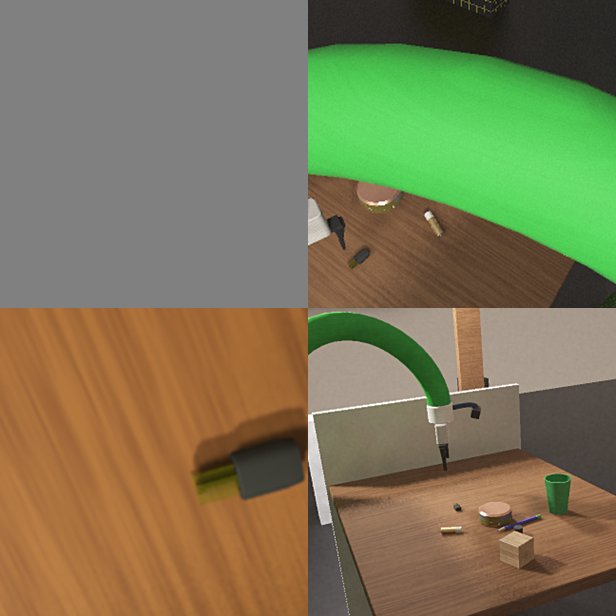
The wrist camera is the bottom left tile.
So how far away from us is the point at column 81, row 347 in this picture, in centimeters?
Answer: Close to 24 cm.
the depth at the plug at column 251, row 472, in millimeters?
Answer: It's about 242 mm away.
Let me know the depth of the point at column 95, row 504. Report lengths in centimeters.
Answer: The point at column 95, row 504 sits about 25 cm away.
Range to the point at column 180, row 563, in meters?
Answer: Close to 0.26 m.
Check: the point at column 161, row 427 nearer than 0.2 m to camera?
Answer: No
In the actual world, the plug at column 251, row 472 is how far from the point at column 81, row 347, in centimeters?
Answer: My estimate is 7 cm.
